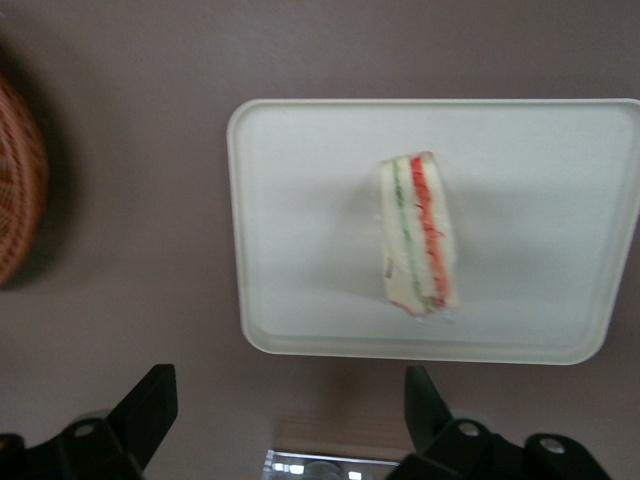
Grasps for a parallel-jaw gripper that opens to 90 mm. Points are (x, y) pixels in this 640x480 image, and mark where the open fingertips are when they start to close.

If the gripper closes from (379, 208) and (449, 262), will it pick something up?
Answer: No

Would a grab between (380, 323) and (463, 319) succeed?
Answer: No

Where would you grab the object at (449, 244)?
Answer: [[373, 239], [461, 232]]

